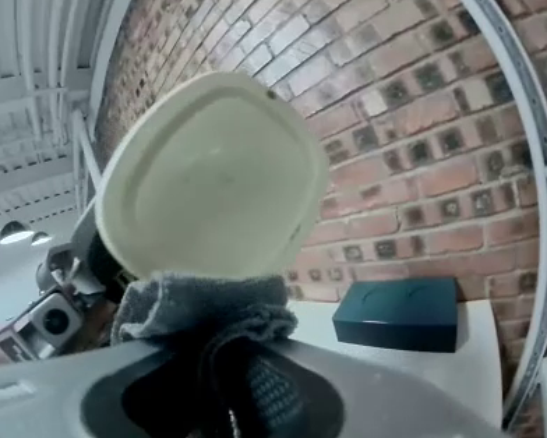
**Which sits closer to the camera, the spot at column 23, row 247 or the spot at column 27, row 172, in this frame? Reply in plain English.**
The spot at column 27, row 172 sits closer.

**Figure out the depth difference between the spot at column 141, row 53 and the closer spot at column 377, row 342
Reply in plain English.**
My estimate is 353 mm.

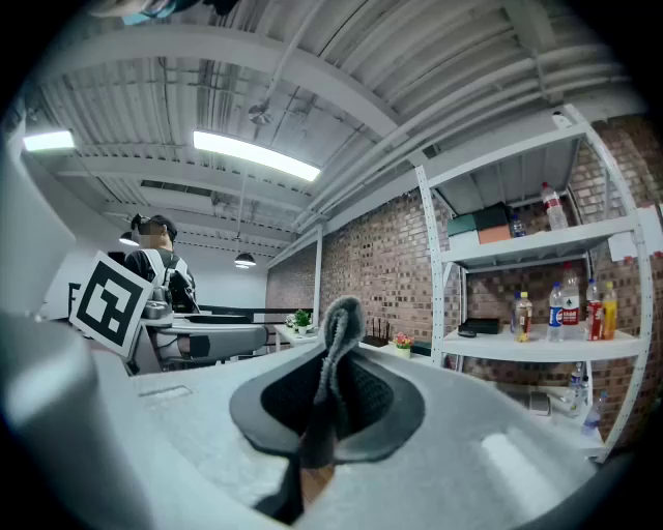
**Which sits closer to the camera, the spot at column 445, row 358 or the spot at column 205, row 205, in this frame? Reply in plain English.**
The spot at column 445, row 358 sits closer.

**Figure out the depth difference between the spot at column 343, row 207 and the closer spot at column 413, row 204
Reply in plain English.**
My estimate is 1287 mm.

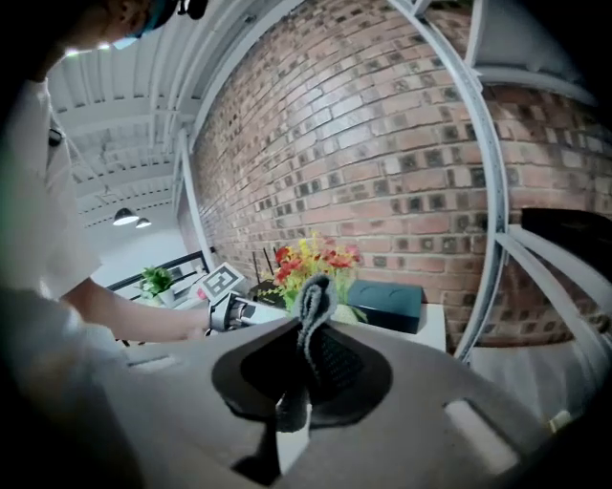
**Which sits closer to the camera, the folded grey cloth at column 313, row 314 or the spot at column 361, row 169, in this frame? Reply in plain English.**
The folded grey cloth at column 313, row 314 sits closer.

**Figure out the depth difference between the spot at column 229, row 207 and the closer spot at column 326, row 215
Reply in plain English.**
My estimate is 524 mm.

